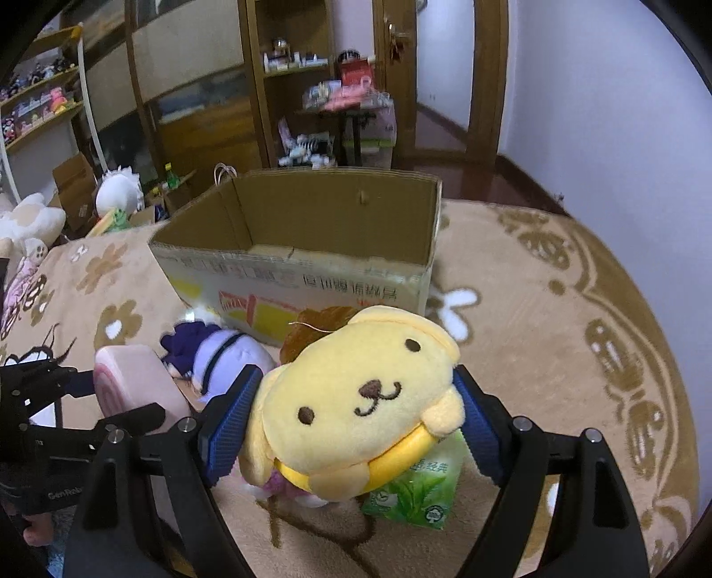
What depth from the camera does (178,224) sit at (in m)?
0.229

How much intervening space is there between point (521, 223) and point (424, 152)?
168.1 centimetres

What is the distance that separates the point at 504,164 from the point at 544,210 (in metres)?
0.578

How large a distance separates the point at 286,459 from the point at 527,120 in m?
2.025

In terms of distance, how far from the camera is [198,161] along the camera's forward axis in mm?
1225

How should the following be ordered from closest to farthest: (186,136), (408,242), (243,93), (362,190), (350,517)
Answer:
(350,517)
(362,190)
(408,242)
(243,93)
(186,136)

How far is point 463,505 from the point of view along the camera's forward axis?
0.455 ft

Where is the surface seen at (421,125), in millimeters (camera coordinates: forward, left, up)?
(1772, -506, 1299)

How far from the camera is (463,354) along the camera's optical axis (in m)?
0.223

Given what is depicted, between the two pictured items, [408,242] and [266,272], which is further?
[408,242]

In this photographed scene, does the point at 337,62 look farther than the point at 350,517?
Yes

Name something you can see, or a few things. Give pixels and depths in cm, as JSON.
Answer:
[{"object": "green tissue pack", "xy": [422, 494], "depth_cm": 12.9}, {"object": "open cardboard box", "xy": [303, 266], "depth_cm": 15.1}, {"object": "yellow dog plush", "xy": [356, 395], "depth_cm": 8.5}]

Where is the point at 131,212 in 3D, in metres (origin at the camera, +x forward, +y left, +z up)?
(0.812, 0.916, 0.338)

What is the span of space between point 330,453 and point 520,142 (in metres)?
2.069

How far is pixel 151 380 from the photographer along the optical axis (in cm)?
14.7

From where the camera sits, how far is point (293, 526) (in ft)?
0.459

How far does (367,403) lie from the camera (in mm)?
84

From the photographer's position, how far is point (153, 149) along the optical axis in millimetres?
1058
